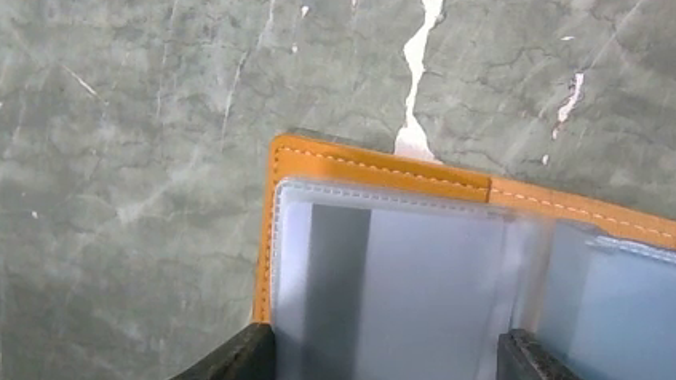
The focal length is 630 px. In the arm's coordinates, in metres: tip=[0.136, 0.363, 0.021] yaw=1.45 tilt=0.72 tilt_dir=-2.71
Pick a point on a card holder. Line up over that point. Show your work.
Card holder: at (643, 230)
Spot straight below the gripper: (401, 336)
Error right in the picture ≈ 0.051 m
Error up in the picture ≈ 0.028 m
Picture right, in the arm's axes = (cos(yaw), sin(yaw)) = (cos(1.45), sin(1.45)) = (0.121, 0.993)
Picture up, in the arm's axes = (-sin(yaw), cos(yaw)) = (-0.993, 0.121)
Move = error right × picture right + error up × picture up = 0.051 × (0.121, 0.993) + 0.028 × (-0.993, 0.121) = (-0.022, 0.054) m
New position = tip + move = (0.136, 0.363) + (-0.022, 0.054) = (0.114, 0.417) m
Distance to move = √((-0.022)² + 0.054²) = 0.058 m
Lined up to begin with (within 0.02 m)? 0.058 ≥ 0.02, so no
